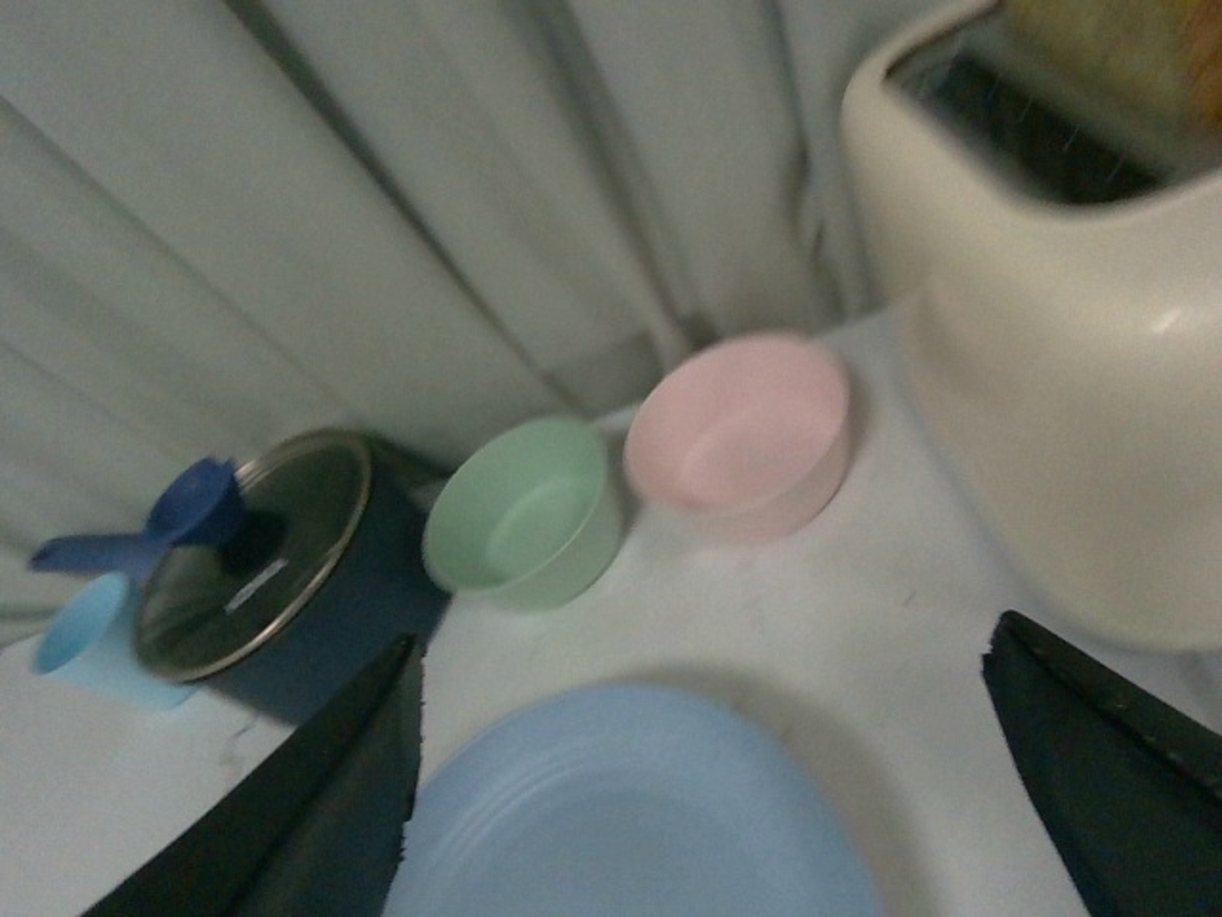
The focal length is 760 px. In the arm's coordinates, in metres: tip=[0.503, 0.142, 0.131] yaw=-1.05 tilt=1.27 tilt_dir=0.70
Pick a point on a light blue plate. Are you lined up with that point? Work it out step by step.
Light blue plate: at (625, 801)
Going straight down, the gripper lands at: (961, 904)
Offset right in the picture ~ -0.118 m
Offset up in the picture ~ 0.047 m
Picture right, in the arm's axes = (cos(yaw), sin(yaw)) = (cos(-1.05), sin(-1.05)) = (0.498, -0.867)
Picture up, in the arm's axes = (-sin(yaw), cos(yaw)) = (0.867, 0.498)
Move = offset right * picture right + offset up * picture up = -0.118 * (0.498, -0.867) + 0.047 * (0.867, 0.498) = (-0.018, 0.126) m
Goal = tip + move = (0.503, 0.142) + (-0.018, 0.126) = (0.485, 0.268) m
Distance to move = sqrt((-0.018)**2 + 0.126**2) = 0.127 m
Lined up (within 0.02 m)? 0.127 >= 0.02, so no
